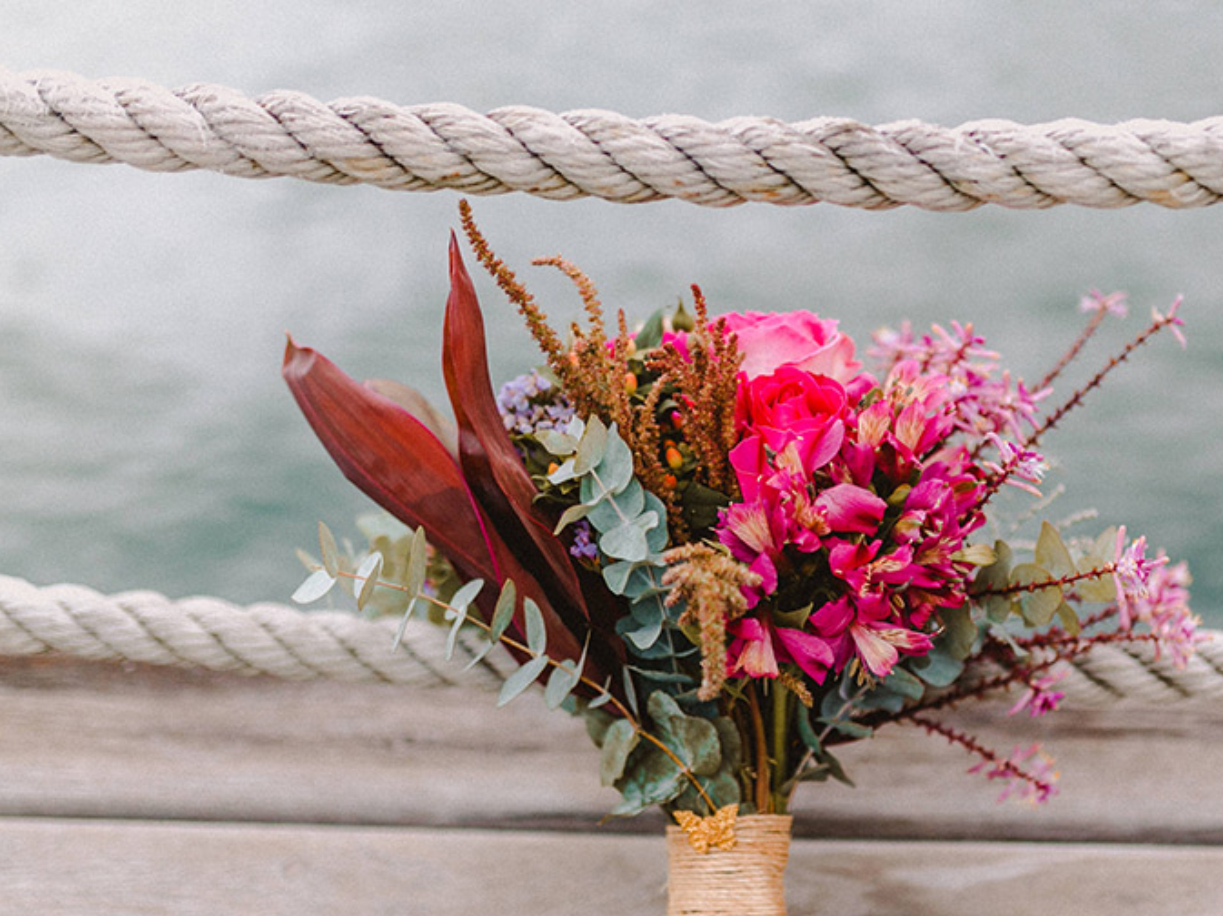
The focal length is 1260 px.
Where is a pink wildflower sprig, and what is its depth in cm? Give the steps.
Pixel: (1085, 389)
Endpoints: (984, 486), (1182, 297)
Apparent size = √((1182 - 984)² + (486 - 297)²) = 274 px
Real size ≈ 12.4 cm
Distance from the camera = focal length · real size / apparent size = 1260 · 12.4 / 274 = 57.0 cm
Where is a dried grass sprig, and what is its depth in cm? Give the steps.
Pixel: (709, 602)
Endpoints: (702, 544), (716, 696)
Apparent size = √((716 - 702)² + (696 - 544)²) = 153 px
Real size ≈ 5.9 cm
Distance from the camera = focal length · real size / apparent size = 1260 · 5.9 / 153 = 48.6 cm
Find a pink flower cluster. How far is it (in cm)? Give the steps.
Pixel: (842, 502)
Endpoints: (827, 320), (867, 673)
Apparent size = √((867 - 827)² + (673 - 320)²) = 355 px
Real size ≈ 14.6 cm
Distance from the camera = focal length · real size / apparent size = 1260 · 14.6 / 355 = 51.8 cm
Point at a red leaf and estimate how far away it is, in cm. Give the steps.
Pixel: (498, 448)
Endpoints: (455, 237), (582, 633)
Apparent size = √((582 - 455)² + (633 - 237)²) = 416 px
Real size ≈ 17.3 cm
Distance from the camera = focal length · real size / apparent size = 1260 · 17.3 / 416 = 52.4 cm
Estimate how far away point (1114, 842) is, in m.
0.720
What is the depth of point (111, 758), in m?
0.726
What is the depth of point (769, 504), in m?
0.507
